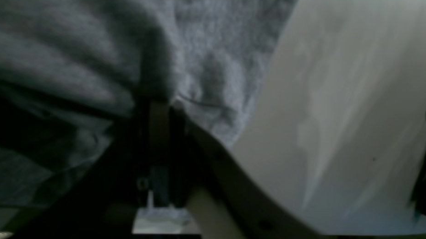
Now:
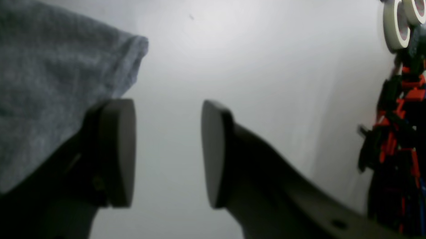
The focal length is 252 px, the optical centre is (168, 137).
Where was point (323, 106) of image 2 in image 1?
[403, 34]
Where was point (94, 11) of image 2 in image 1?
out of view
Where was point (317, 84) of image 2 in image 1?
[402, 4]
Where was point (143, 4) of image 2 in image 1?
out of view
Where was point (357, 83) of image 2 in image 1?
out of view
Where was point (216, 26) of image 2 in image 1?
out of view
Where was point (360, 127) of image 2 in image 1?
out of view
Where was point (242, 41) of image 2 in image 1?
out of view
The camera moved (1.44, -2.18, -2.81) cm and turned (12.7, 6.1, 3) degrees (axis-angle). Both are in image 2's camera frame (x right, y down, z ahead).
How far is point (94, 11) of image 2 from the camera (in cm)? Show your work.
In image 1: out of view, so can't triangulate
Depth: about 19.0 cm
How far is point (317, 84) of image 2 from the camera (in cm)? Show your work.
In image 1: (402, 4)
Lens distortion: too large to triangulate
Depth: about 39.8 cm
